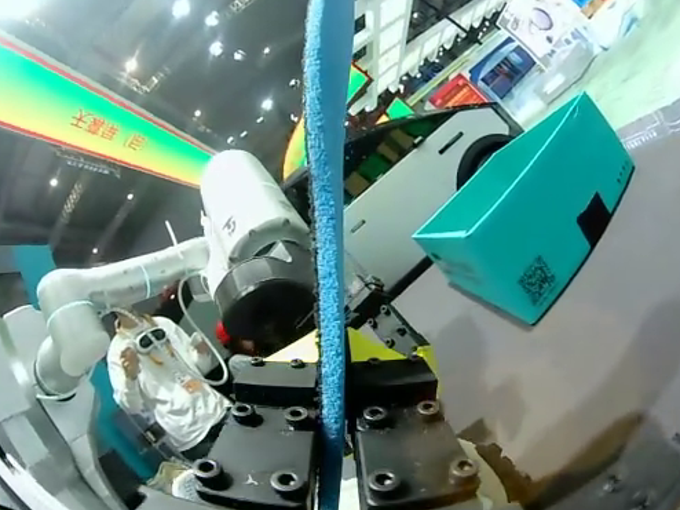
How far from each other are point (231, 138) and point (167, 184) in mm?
1914

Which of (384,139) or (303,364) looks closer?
(303,364)

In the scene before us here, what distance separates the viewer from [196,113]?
526.4cm

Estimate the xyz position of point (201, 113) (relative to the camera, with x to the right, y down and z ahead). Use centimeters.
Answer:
(-305.0, -302.9, 534.4)

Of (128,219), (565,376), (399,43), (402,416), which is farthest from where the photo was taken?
(399,43)

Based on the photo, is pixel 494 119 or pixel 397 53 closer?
pixel 494 119

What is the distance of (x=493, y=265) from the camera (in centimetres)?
28.1

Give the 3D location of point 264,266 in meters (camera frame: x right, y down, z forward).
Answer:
(-0.052, 0.009, 0.198)

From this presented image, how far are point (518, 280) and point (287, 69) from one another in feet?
23.904

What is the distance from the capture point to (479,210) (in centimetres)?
61.9

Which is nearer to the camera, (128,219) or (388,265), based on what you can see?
(388,265)

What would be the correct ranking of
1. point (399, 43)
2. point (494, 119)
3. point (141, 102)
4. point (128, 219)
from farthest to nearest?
point (399, 43) > point (128, 219) > point (141, 102) > point (494, 119)

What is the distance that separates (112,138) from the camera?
161.90 inches

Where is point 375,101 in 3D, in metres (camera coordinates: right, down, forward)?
(0.907, -3.858, 6.629)

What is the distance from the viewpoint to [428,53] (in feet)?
19.983

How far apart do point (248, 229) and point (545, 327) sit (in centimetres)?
32.6

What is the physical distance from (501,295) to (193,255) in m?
0.656

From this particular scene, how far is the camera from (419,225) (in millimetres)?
2534

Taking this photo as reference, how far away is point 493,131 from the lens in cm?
240.3

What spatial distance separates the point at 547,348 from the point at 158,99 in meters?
6.542

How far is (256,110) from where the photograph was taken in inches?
244.28

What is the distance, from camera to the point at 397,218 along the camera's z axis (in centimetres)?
253.8

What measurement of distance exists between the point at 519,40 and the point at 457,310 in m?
7.583
